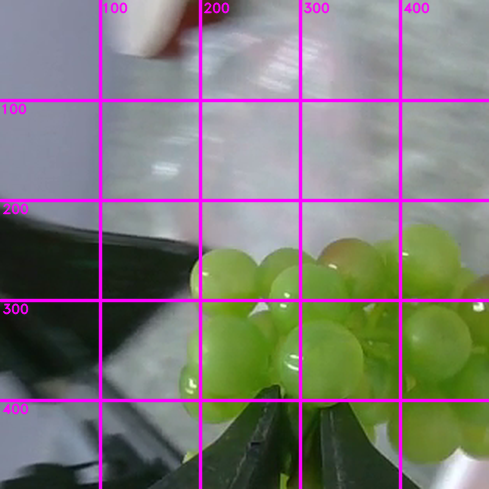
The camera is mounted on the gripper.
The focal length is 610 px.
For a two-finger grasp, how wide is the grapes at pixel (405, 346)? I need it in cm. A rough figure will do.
2 cm
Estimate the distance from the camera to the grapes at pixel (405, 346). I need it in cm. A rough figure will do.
15 cm
